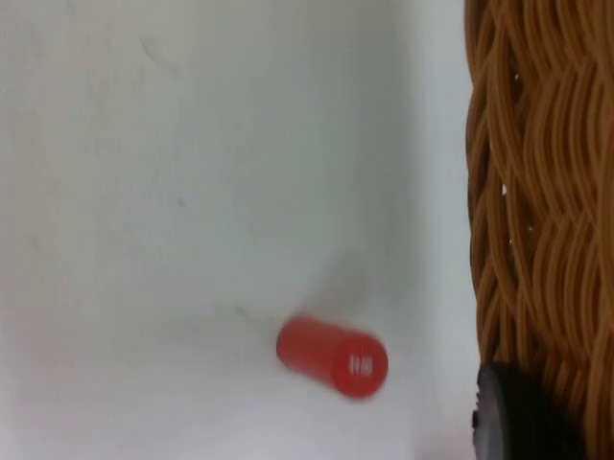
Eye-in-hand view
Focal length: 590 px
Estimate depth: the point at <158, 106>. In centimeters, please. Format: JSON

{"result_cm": 28}

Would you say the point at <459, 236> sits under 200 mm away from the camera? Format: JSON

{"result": false}

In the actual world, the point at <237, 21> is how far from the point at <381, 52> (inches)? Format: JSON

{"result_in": 3}

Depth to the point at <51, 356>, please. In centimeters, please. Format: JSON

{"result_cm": 25}

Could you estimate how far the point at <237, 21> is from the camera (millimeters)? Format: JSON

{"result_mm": 294}

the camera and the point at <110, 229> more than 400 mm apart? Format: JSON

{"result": false}

